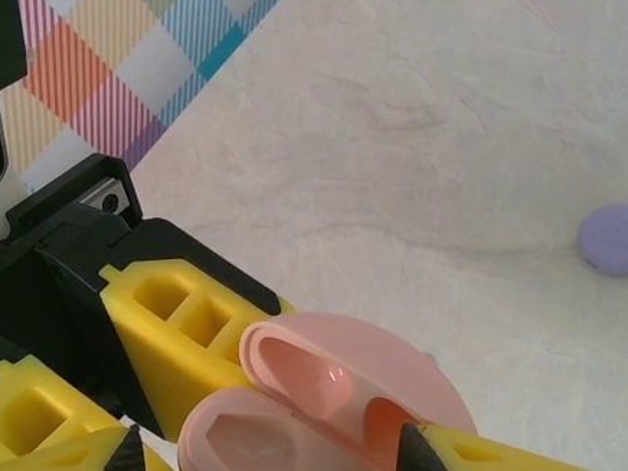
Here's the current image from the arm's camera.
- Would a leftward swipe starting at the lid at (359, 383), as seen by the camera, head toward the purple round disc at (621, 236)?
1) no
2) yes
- 1
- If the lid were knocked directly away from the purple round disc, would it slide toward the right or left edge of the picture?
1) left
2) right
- 1
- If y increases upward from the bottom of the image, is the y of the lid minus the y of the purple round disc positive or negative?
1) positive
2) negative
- 2
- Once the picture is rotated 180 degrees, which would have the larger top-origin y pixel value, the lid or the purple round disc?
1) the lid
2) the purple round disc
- 2
